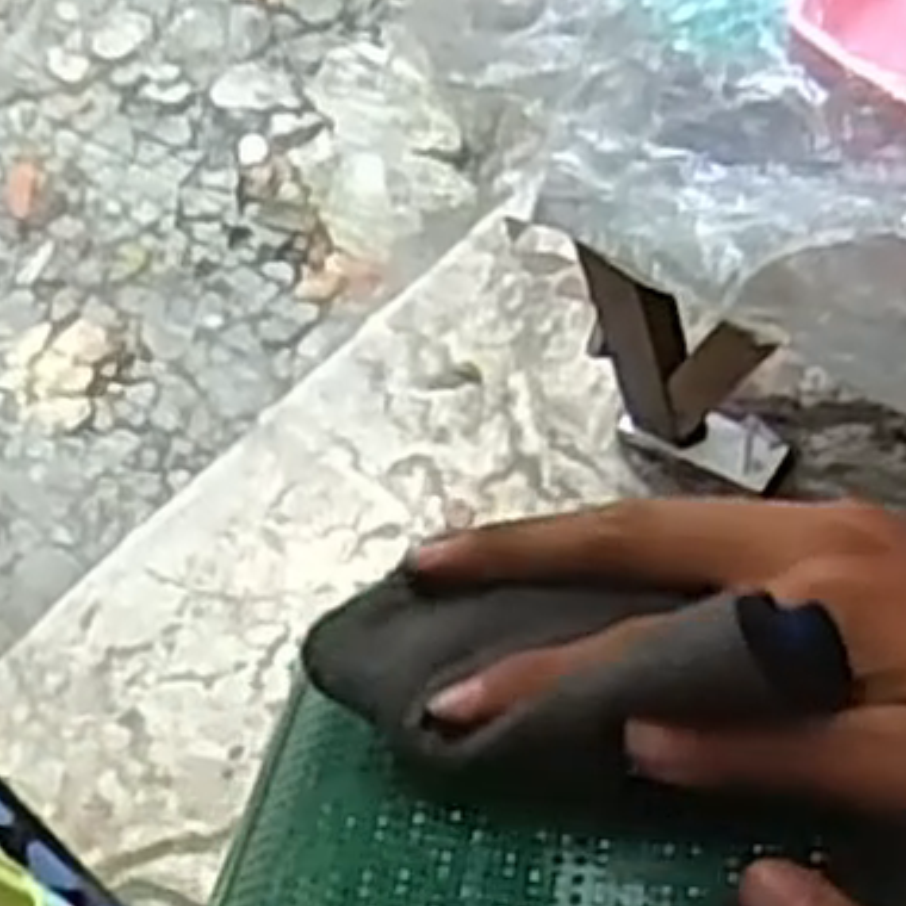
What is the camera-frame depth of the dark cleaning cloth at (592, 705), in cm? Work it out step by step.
Edge pixels: (299, 664), (852, 699)
Physical span across the view ≈ 13.0 cm
Apparent span = √((852 - 299)² + (699 - 664)²) = 554 px
Focal length ≈ 1730 px
Distance from the camera = focal length × physical span / apparent span = 1730 × 13.0 / 554 = 40.6 cm
